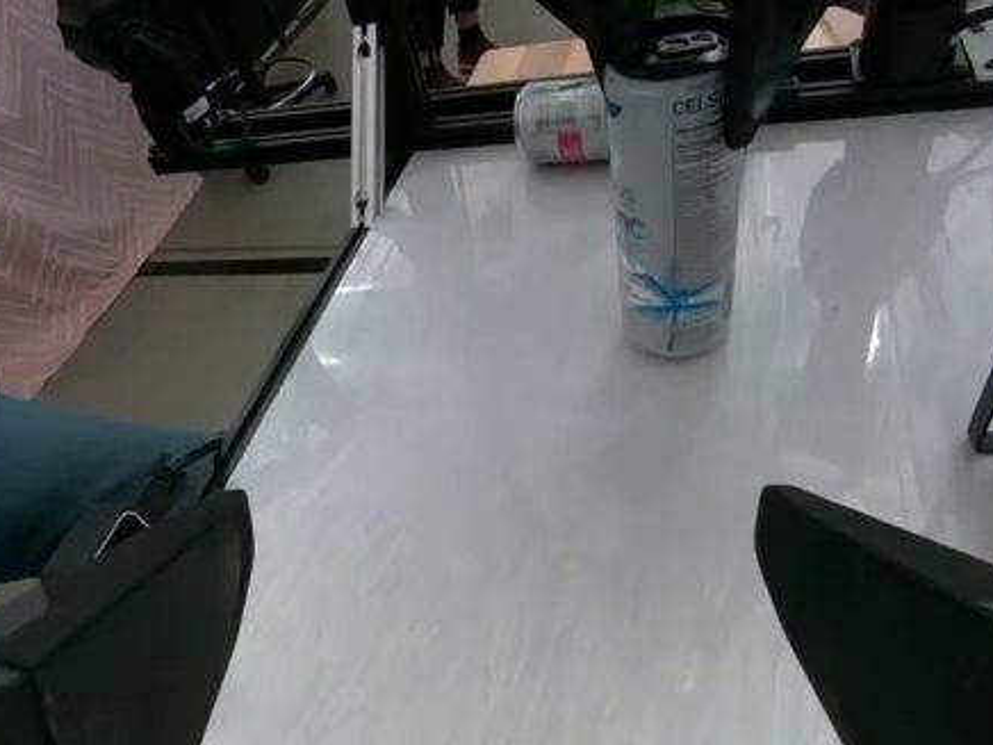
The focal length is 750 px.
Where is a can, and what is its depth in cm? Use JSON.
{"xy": [677, 167], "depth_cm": 31.4}
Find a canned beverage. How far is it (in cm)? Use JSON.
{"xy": [561, 124], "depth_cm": 51.1}
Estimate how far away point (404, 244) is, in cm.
53.9
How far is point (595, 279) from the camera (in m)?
0.46
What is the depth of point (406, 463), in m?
0.40
